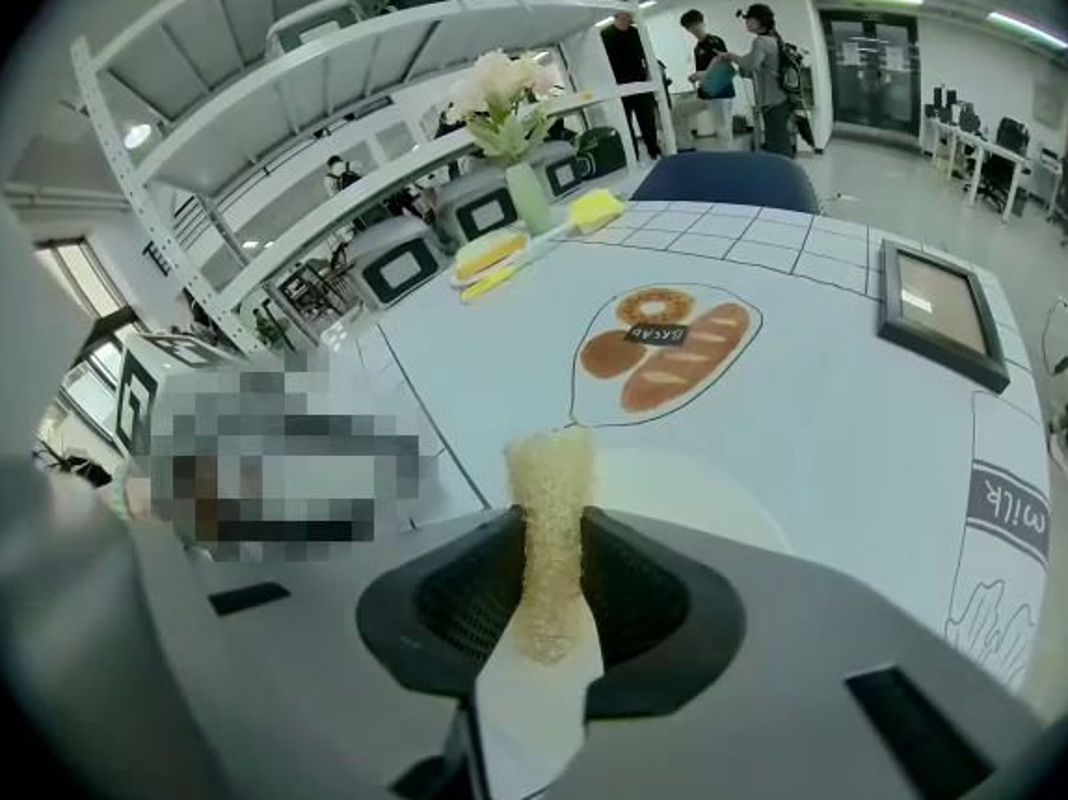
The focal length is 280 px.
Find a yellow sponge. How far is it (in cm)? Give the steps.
Location: (493, 248)
Edge pixels: (456, 268), (520, 233)
Apparent size = √((520 − 456)² + (268 − 233)²) = 73 px
Actual size ≈ 11.0 cm
Depth = focal length × actual size ÷ apparent size = 280 × 11.0 ÷ 73 = 42.2 cm
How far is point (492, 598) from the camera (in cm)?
7.9
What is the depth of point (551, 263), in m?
0.368
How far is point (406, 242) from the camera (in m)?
0.795
